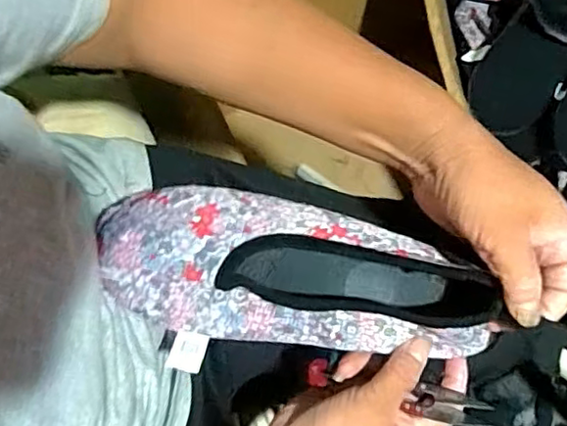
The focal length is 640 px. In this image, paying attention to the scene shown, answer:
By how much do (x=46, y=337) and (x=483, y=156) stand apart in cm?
25.0

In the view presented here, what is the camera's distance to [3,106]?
32.0 centimetres

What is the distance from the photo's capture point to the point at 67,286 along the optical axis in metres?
0.351

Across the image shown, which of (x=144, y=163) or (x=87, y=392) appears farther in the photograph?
(x=144, y=163)

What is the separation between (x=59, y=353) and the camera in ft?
1.116

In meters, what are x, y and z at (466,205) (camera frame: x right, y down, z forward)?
(0.102, -0.004, 0.347)

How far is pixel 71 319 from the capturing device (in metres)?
0.352

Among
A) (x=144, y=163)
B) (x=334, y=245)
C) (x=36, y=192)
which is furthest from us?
(x=144, y=163)

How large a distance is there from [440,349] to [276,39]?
0.216m

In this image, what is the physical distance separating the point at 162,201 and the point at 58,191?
0.060 meters

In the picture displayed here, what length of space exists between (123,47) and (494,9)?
0.544 metres

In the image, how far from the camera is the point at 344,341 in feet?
1.288

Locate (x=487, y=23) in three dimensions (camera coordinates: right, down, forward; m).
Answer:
(0.250, -0.228, 0.785)

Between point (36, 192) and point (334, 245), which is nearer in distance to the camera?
point (36, 192)

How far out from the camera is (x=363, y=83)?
37.2cm

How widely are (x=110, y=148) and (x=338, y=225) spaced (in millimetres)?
213

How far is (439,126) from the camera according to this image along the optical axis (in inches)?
14.28

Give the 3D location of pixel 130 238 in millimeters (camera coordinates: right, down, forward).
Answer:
(-88, 16, 386)

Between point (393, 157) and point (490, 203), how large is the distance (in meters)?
0.070

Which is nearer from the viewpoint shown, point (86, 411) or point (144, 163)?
point (86, 411)

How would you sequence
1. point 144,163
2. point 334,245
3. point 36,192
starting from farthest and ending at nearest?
point 144,163 > point 334,245 > point 36,192

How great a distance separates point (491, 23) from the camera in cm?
77.7

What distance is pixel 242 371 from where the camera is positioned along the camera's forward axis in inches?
18.96
